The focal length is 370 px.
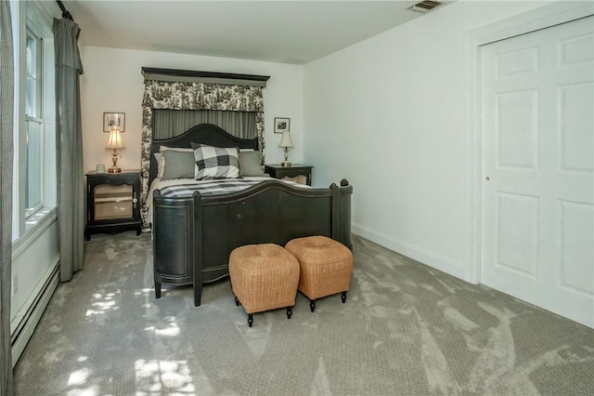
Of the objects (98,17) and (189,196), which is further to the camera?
(98,17)

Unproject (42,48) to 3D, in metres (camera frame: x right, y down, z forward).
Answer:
(-2.24, -1.31, 3.28)

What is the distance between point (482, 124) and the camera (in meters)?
3.06

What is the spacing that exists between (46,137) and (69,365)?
2.16m

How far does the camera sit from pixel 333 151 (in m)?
5.25

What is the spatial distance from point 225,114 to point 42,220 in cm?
308

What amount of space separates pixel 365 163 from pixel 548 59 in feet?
7.43

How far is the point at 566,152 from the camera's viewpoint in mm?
2516

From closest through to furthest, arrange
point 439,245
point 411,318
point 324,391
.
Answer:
point 324,391, point 411,318, point 439,245

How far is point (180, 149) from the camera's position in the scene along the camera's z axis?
4891mm

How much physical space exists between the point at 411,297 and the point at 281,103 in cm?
395

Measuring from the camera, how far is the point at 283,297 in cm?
246

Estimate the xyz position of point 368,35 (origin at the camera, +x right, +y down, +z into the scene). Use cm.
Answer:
(81, -185, 425)

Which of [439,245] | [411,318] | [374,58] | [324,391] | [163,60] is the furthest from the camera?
[163,60]

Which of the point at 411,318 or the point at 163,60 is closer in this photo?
the point at 411,318

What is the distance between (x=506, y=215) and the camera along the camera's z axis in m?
2.96

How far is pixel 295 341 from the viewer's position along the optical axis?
2223 millimetres

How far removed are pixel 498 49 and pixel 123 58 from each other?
4.44m

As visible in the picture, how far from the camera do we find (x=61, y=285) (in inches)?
121

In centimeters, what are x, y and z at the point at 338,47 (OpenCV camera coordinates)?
(53, -193, 481)

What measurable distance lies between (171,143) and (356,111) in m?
2.51

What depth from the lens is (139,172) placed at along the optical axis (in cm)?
470

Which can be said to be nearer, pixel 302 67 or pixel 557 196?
pixel 557 196
